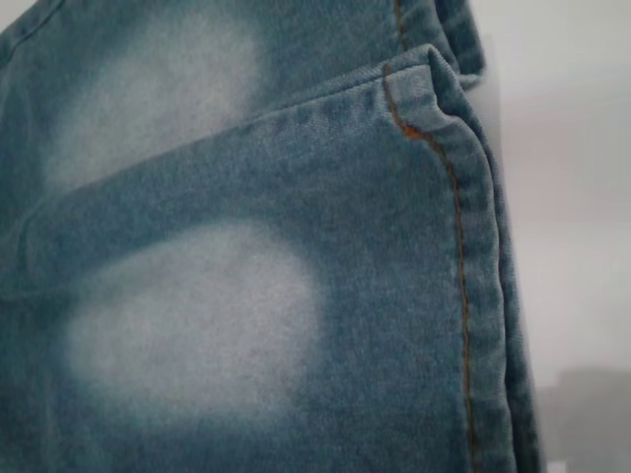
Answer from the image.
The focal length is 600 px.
Q: Please report how much more distance separates the camera from the spot at <216, 379> than from the spot at <338, 436>.
Options: 2.2cm | 4.0cm
A: 4.0cm
Q: Please report how much more distance separates the camera from the spot at <197, 384> than from the spot at <442, 186>.
Options: 3.6cm | 7.2cm
A: 7.2cm
Q: Please report how much more distance separates the camera from the spot at <294, 195> than from the spot at <521, 23>.
Options: 1.4cm | 2.3cm | 3.7cm | 0.9cm
A: 3.7cm
